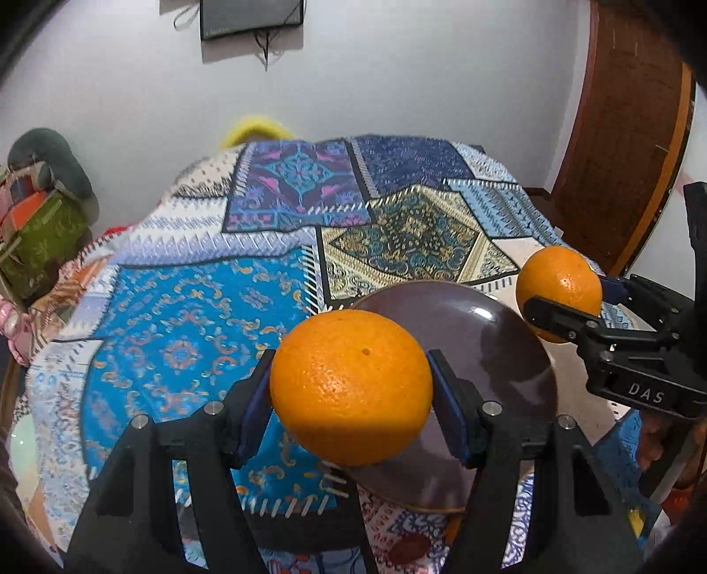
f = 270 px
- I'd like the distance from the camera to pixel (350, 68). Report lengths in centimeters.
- 89.2 centimeters.
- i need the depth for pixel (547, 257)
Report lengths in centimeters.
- 14.1 centimeters.
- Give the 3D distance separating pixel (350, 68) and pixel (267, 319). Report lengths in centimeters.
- 116.4 centimeters.
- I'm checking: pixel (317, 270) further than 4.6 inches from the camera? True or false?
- True.
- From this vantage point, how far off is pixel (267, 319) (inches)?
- 9.1 inches.
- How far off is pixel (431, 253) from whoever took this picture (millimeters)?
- 310 millimeters.
